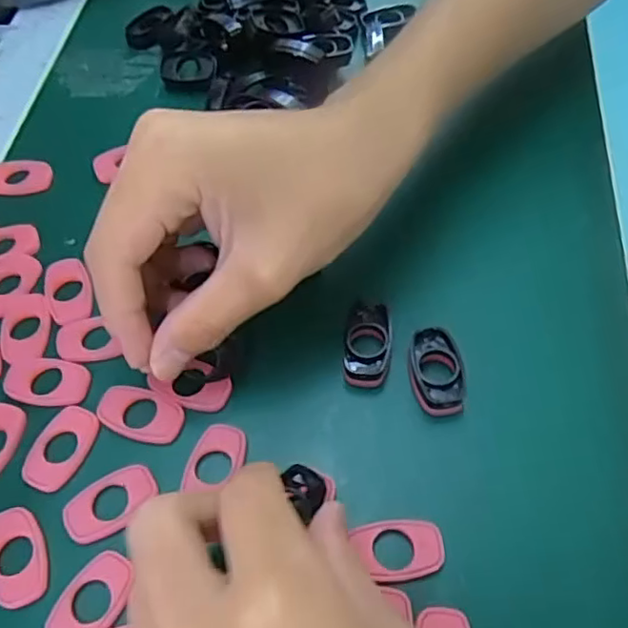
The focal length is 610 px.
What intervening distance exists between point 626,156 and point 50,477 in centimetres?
47.8

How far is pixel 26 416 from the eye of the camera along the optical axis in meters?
0.226

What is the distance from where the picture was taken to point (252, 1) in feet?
1.130

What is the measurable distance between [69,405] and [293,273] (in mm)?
103

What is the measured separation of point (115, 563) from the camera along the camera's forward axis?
0.193 m

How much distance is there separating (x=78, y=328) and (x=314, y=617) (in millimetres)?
170

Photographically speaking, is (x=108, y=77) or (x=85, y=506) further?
(x=108, y=77)

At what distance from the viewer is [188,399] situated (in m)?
0.226

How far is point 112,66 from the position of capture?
35.3cm

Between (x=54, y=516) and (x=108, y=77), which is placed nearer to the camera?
(x=54, y=516)

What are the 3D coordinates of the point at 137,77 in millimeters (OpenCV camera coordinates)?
(-98, -130, 348)

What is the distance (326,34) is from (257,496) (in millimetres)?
261

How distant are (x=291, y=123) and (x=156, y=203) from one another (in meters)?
0.051

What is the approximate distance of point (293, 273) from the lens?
0.653 ft

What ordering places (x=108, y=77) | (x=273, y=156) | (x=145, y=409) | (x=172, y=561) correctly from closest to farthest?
1. (x=172, y=561)
2. (x=273, y=156)
3. (x=145, y=409)
4. (x=108, y=77)

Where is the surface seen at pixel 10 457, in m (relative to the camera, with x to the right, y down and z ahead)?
(-0.111, 0.053, 0.219)

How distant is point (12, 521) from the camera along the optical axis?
203 millimetres

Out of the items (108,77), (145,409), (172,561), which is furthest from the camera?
(108,77)

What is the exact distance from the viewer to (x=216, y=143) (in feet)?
0.600

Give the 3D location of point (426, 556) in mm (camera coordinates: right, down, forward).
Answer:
(36, 78, 192)

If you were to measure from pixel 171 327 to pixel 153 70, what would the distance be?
206mm

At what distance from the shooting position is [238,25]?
32.2 cm
